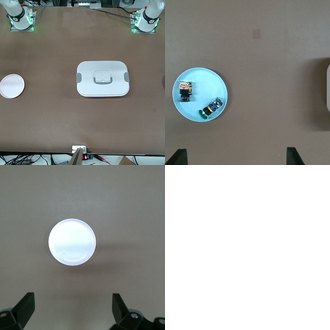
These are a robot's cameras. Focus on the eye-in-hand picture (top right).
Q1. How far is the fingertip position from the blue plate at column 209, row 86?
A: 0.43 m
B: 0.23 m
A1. A

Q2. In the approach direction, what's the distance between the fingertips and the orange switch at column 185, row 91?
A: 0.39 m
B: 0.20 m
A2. A

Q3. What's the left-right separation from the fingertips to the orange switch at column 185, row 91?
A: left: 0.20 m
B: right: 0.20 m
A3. A

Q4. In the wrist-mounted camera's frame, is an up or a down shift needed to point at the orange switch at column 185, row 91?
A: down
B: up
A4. B

